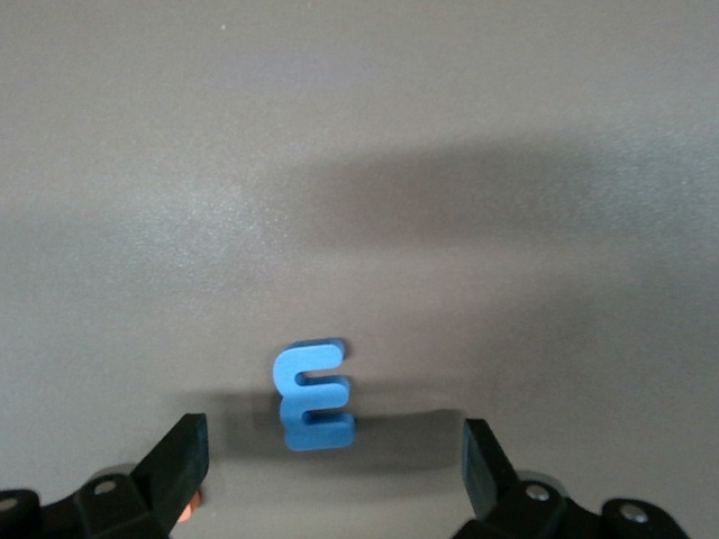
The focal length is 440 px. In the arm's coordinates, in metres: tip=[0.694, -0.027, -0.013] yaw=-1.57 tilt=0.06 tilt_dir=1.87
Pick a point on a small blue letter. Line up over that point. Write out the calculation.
Small blue letter: at (310, 431)
Going straight down, the gripper lands at: (335, 438)
Gap right in the image ≈ -0.007 m
Gap up in the image ≈ 0.009 m
Image right, in the arm's axes = (cos(yaw), sin(yaw)) = (cos(-1.57), sin(-1.57)) = (0.001, -1.000)
Image up, in the arm's axes = (-sin(yaw), cos(yaw)) = (1.000, 0.001)
Move = gap right × image right + gap up × image up = -0.007 × (0.001, -1.000) + 0.009 × (1.000, 0.001) = (0.009, 0.007) m
Target = tip + move = (0.694, -0.027) + (0.009, 0.007) = (0.703, -0.020) m
Distance to move = √(0.009² + 0.007²) = 0.011 m
Already lined up (within 0.02 m)? 0.011 < 0.02, so yes
